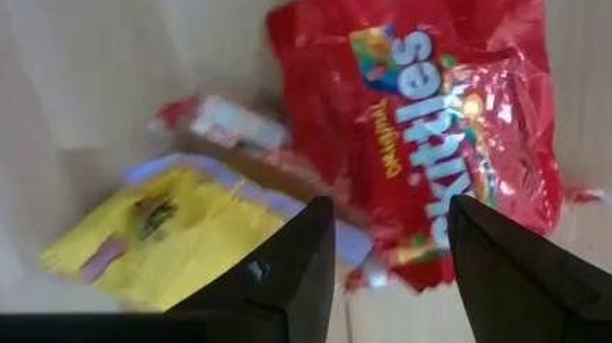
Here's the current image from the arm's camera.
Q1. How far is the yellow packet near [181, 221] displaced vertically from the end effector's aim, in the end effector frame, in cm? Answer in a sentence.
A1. The up/down offset of the yellow packet near [181, 221] from the tool axis, in the tool frame, is 1.1 cm down.

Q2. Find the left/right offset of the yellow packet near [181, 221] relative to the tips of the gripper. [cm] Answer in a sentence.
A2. For the fingers to line up with the yellow packet near [181, 221], the hand should shift 6.2 cm to the left.

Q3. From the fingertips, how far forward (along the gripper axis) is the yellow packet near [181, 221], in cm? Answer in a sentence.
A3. Depth-wise, along the approach, the yellow packet near [181, 221] lies in front of the fingers by 1.8 cm.

